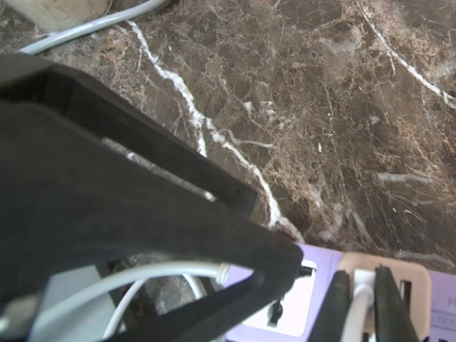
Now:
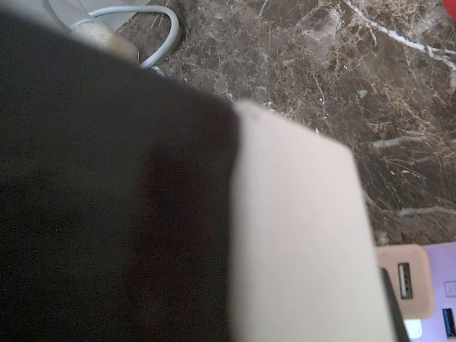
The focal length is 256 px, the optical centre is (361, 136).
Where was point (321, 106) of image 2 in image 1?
[329, 122]
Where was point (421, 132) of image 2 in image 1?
[428, 174]
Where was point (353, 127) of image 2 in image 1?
[360, 152]
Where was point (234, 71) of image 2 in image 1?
[234, 57]
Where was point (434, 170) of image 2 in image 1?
[436, 216]
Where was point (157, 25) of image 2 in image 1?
out of view
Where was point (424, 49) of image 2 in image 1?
[440, 93]
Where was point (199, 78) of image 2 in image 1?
[188, 52]
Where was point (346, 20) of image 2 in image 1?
[367, 42]
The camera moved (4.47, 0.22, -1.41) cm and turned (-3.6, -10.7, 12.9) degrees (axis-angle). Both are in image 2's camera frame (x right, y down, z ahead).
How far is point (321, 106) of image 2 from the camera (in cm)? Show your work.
Same point in image 1: (329, 122)
Lens distortion: small
With the camera's turn undone = (329, 122) rotated by (3.6, 10.7, -12.9) degrees = (372, 108)
Shift in x = 372 - 321 = 51 px
Pixels from centre = 372 - 361 = 11 px
Depth = (focal length * move right - pixels from centre * move ahead) / shift = (256 * 4.47 - 11 * (-1.41)) / 51 = (1144.32 - (-15.51)) / 51 = 1159.83 / 51 = 22.7 cm
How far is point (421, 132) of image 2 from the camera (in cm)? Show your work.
Same point in image 1: (428, 174)
Lens distortion: small
With the camera's turn undone = (428, 174) rotated by (3.6, 10.7, -12.9) degrees = (487, 137)
Shift in x = 487 - 421 = 66 px
Pixels from centre = 487 - 361 = 126 px
Depth = (focal length * move right - pixels from centre * move ahead) / shift = (256 * 4.47 - 126 * (-1.41)) / 66 = (1144.32 - (-177.66)) / 66 = 1321.98 / 66 = 20.0 cm
